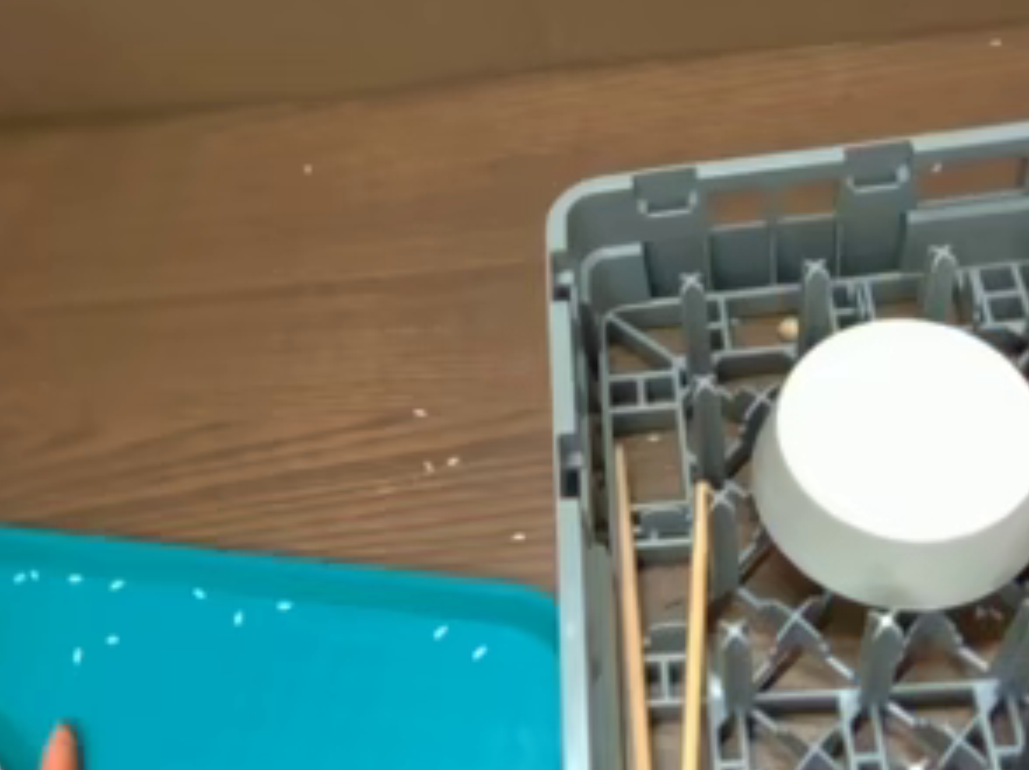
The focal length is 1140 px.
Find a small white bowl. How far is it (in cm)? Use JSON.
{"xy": [897, 449], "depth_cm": 42.7}
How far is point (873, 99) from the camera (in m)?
0.66
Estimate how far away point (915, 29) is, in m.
0.68
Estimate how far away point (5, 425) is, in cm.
65.2
